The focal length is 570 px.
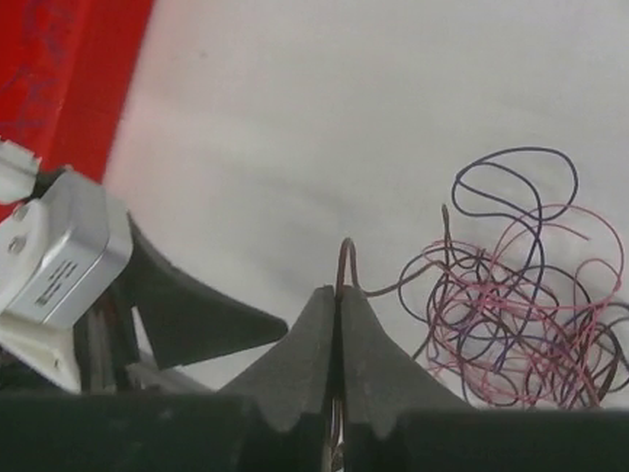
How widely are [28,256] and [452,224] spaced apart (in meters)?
0.28

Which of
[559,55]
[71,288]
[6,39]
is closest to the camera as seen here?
[71,288]

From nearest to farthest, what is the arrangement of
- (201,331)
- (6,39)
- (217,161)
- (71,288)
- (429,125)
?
(71,288) < (201,331) < (429,125) < (217,161) < (6,39)

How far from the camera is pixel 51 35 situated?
2.036ft

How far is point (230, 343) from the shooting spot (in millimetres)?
336

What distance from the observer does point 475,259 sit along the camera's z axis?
0.38 meters

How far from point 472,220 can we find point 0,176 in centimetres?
28.7

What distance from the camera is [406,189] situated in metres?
0.41

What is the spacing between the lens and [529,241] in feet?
1.21

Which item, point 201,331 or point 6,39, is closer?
point 201,331

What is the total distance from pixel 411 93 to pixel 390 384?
364 millimetres

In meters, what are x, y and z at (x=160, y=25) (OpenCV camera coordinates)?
(-0.146, -0.202, 0.544)

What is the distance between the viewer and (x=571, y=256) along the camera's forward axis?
35.3 cm

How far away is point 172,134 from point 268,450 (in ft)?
1.69

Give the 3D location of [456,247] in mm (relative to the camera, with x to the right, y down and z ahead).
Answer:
(100, 7, 391)

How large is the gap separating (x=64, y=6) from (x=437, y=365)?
536 mm

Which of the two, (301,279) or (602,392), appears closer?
(602,392)

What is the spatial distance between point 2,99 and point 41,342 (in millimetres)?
564

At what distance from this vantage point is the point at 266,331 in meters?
0.34

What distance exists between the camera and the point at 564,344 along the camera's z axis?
35.2 cm

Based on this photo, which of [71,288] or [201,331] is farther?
[201,331]

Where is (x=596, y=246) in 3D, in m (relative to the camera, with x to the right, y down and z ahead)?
(0.178, 0.006, 0.347)

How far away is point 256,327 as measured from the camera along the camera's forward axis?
33.9cm
